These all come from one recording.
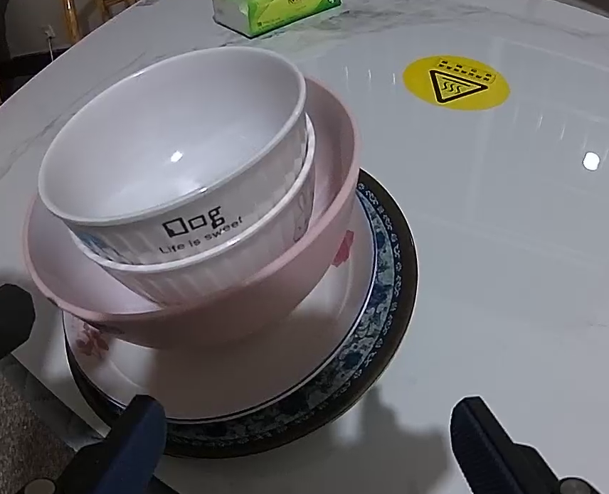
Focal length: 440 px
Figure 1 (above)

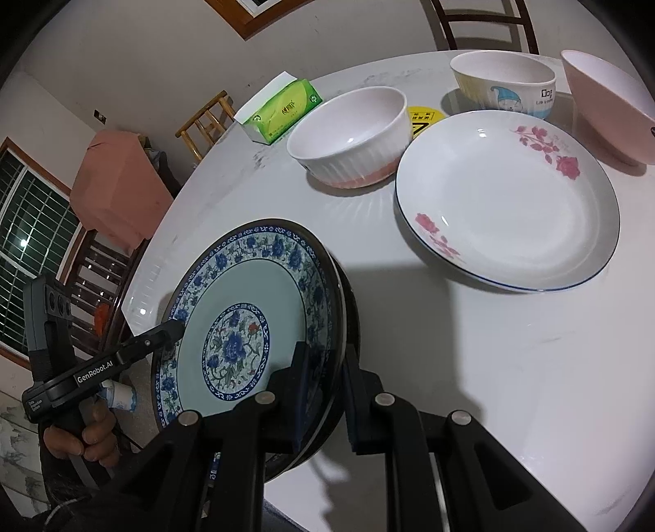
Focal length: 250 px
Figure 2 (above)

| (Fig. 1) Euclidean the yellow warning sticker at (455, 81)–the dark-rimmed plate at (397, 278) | 24 centimetres |
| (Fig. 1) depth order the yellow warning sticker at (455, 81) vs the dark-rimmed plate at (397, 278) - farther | the yellow warning sticker |
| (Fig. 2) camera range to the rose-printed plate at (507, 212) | 14 centimetres |
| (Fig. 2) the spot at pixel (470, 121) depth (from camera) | 16 centimetres |
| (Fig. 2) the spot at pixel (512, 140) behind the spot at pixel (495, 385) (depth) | 4 centimetres |
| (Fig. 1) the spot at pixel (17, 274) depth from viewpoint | 29 centimetres |
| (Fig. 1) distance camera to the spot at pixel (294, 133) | 14 centimetres |
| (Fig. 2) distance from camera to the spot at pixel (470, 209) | 16 centimetres |
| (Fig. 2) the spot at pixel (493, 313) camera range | 12 centimetres |
